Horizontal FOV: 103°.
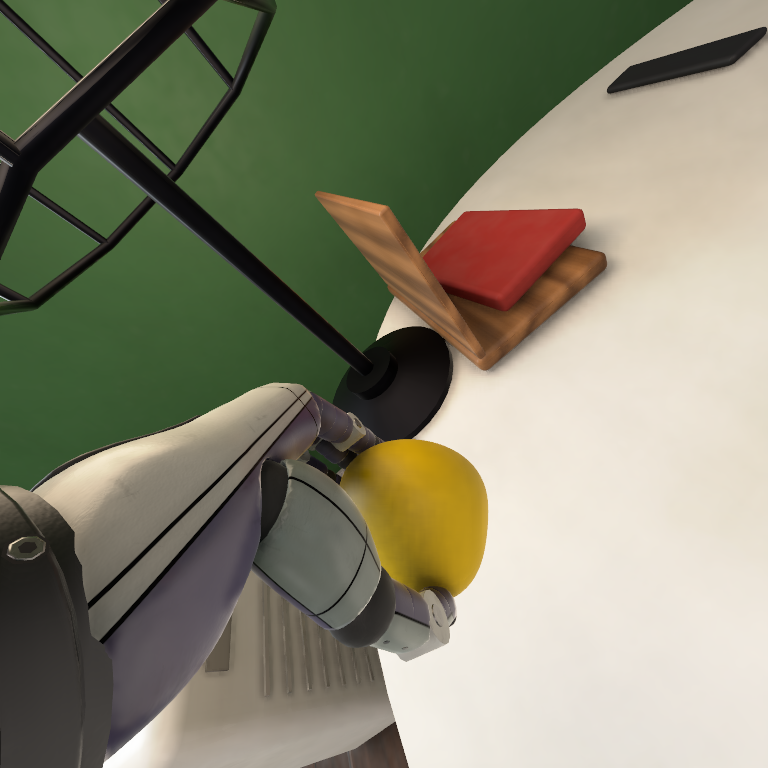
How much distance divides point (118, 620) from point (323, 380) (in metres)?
1.041

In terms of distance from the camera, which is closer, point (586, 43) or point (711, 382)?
point (711, 382)

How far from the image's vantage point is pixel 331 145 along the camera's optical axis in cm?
71.9

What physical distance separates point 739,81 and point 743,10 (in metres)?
0.191

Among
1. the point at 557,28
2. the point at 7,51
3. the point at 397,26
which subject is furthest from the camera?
the point at 557,28

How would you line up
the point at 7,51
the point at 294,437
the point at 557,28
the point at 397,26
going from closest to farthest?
the point at 294,437, the point at 7,51, the point at 397,26, the point at 557,28

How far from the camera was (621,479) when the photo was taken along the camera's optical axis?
0.232m

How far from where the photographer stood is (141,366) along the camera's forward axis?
0.841 meters

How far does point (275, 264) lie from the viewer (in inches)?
32.12

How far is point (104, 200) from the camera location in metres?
0.641

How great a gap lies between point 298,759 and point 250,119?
4.511 feet

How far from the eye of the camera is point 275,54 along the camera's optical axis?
0.610 m

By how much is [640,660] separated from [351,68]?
100.8 centimetres

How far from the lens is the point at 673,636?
17.8 cm

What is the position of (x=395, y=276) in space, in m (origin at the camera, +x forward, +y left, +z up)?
(0.405, -0.016, 0.145)

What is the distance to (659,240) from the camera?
0.318m

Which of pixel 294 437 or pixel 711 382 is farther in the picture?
pixel 711 382

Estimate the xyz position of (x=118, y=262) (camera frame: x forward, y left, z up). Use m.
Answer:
(0.703, 0.621, 0.284)

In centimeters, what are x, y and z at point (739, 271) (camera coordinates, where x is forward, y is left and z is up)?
(25.8, -30.5, 9.7)

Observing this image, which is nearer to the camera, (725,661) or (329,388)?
(725,661)

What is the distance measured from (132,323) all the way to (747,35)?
47.80 inches

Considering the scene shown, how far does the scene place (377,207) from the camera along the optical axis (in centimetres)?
23.5

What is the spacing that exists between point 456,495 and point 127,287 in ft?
3.073
